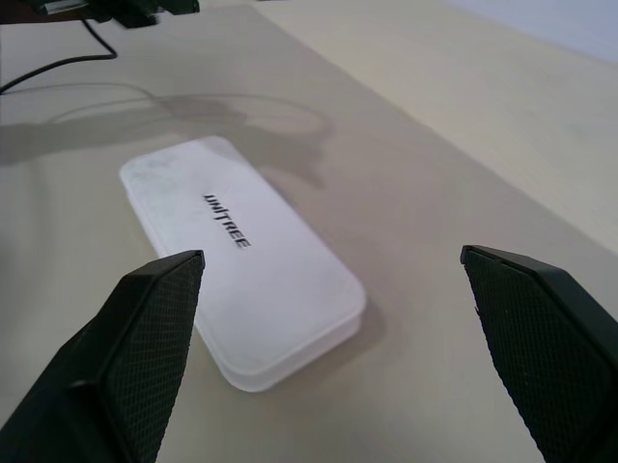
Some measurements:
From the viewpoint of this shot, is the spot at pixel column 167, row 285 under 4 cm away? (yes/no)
No.
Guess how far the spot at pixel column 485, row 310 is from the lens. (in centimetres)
Depth: 9.0 cm.
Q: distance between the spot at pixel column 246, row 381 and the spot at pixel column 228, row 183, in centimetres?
It comes to 14.9 cm.
